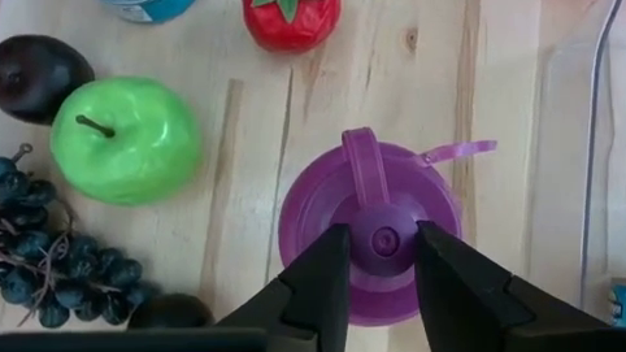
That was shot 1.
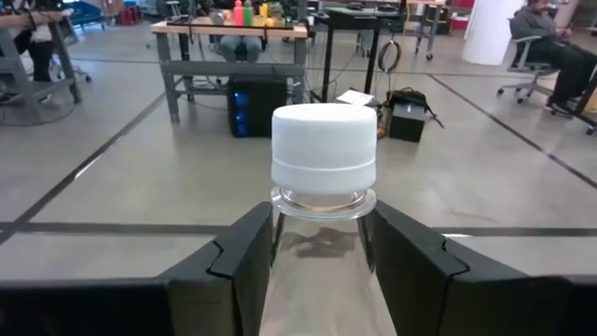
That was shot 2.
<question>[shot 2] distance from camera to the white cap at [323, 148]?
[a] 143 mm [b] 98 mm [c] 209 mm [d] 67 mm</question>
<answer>[b]</answer>
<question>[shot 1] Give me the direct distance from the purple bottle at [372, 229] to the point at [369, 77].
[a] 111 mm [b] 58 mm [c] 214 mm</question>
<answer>[c]</answer>
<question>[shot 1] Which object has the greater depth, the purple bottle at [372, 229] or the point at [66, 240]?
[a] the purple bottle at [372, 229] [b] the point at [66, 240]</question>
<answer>[b]</answer>
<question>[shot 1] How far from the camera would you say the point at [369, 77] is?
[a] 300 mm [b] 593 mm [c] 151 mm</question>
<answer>[a]</answer>
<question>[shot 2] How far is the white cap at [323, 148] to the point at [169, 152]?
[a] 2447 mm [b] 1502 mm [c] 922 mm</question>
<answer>[a]</answer>
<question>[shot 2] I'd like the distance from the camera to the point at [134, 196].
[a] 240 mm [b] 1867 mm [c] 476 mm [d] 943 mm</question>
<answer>[b]</answer>
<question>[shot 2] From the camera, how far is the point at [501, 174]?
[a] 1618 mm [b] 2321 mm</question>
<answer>[b]</answer>
